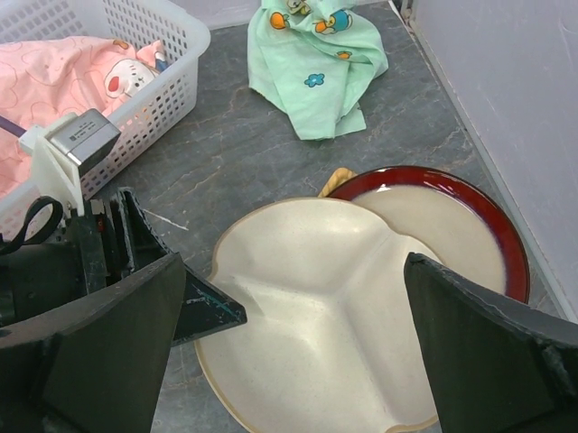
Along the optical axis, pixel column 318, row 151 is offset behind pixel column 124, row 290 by 37.1 centimetres.
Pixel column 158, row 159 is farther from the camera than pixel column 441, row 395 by 37.2 centimetres.
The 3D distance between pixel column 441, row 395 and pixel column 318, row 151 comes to 38.6 centimetres.
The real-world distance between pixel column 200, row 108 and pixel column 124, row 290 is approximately 45.1 centimetres.
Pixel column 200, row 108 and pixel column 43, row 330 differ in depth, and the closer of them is pixel column 43, row 330.
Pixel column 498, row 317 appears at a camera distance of 8.3 centimetres.
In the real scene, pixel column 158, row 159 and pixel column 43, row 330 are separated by 43.1 centimetres, point to point.
